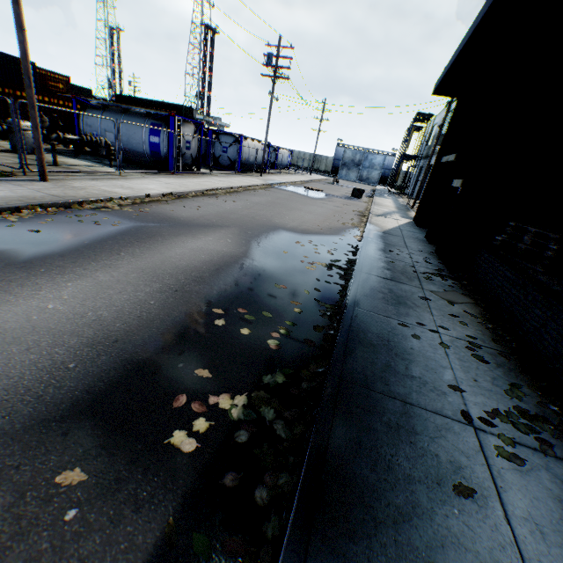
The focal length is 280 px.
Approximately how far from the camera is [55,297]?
12.6ft

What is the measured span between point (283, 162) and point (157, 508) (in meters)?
43.5

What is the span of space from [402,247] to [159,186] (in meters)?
9.90

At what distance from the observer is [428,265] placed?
799 centimetres

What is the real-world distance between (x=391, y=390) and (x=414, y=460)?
786mm

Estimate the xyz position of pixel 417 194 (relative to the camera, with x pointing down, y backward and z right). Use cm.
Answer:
(-687, -2231, 1077)

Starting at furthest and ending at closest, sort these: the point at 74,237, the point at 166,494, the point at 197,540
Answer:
the point at 74,237 > the point at 166,494 > the point at 197,540

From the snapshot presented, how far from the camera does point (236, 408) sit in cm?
272

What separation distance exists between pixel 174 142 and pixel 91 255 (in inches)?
484

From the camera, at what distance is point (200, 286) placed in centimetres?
486

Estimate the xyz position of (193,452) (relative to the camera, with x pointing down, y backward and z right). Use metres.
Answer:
(1.38, -2.28, -0.72)

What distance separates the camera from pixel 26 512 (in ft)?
5.78

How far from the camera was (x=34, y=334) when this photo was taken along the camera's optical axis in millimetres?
3146

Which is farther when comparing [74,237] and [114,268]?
[74,237]

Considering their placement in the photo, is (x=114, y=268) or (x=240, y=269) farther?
(x=240, y=269)

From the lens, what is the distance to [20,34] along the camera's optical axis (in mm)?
7402

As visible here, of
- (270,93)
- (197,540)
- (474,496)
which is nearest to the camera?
(197,540)

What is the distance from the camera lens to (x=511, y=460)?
2.50m

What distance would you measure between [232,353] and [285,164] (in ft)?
141

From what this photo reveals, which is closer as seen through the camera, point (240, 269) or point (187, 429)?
point (187, 429)

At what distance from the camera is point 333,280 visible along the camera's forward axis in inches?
245

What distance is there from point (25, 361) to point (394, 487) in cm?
354

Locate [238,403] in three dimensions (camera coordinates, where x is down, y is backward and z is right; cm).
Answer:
(120, -278, -42)
